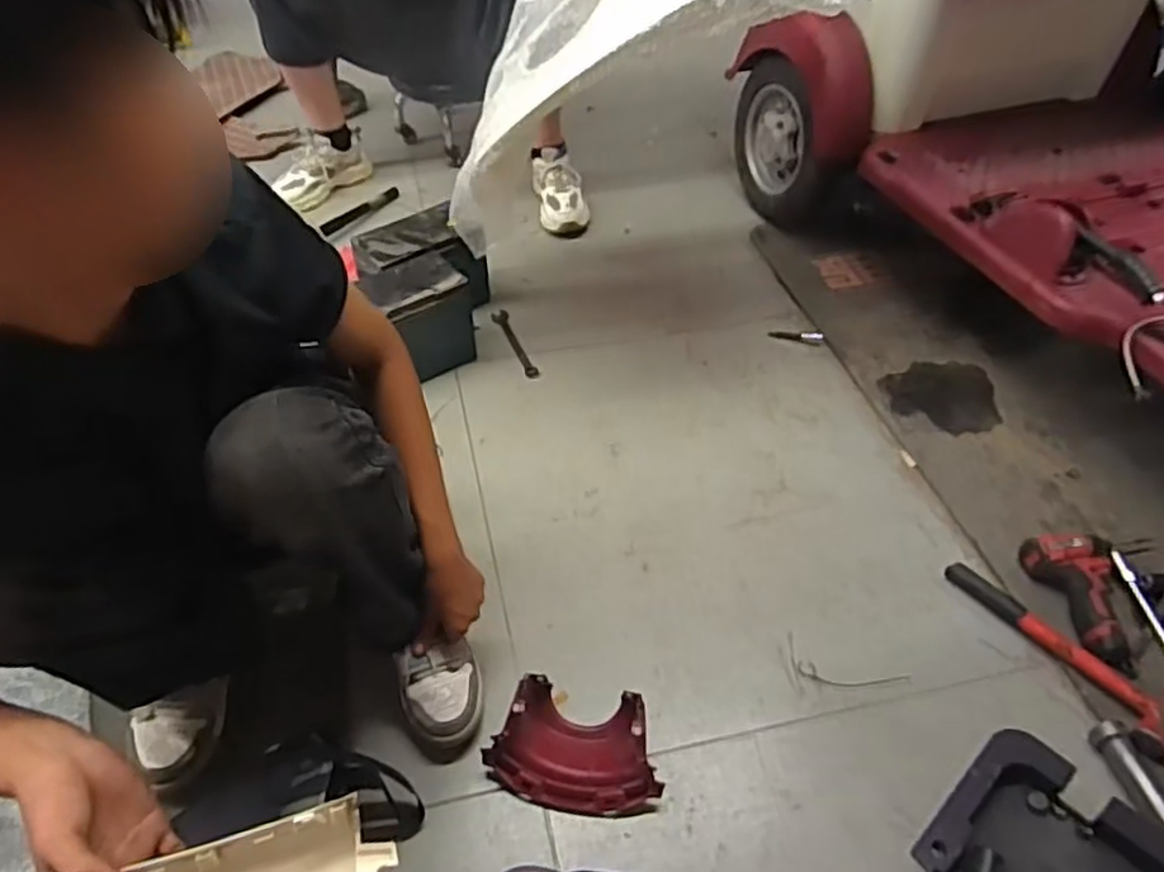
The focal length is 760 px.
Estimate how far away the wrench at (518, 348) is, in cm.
150.0
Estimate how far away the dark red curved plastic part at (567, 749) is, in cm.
92.1
